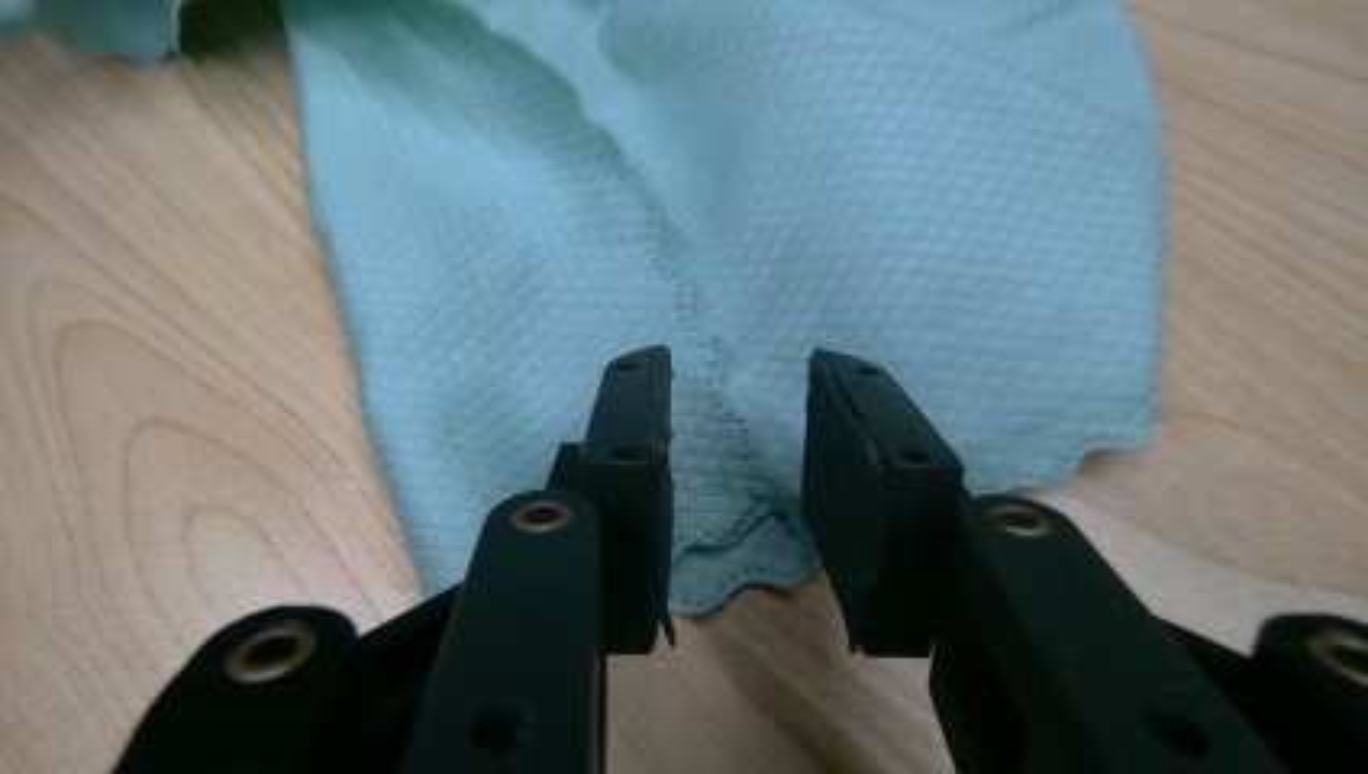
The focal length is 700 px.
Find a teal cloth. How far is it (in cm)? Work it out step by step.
Pixel: (753, 182)
Edges: (343, 306), (1159, 306)
Span in pixels = 1159 - 343 = 816 px
Physical span ~ 13.2 cm
Depth = focal length * physical span / span in pixels = 700 * 13.2 / 816 = 11.3 cm
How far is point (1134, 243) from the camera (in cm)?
10.5
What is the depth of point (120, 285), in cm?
13.8
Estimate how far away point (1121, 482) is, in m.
0.108
